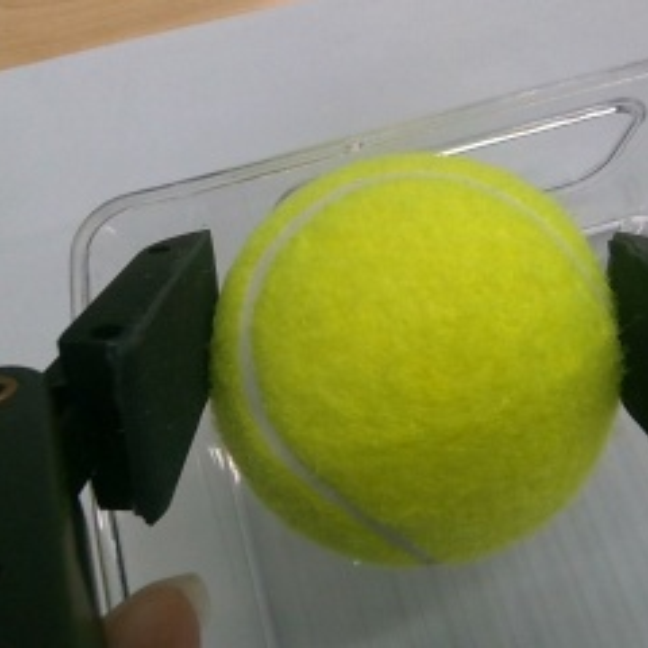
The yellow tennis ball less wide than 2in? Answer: No.
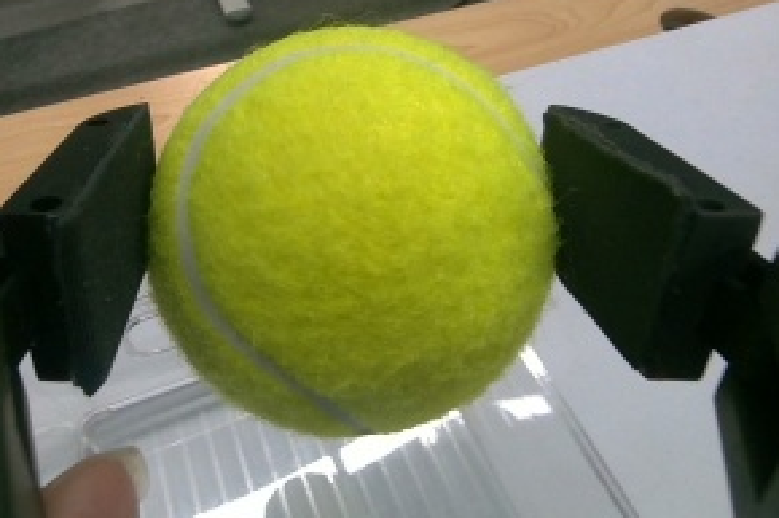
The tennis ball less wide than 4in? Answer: Yes.
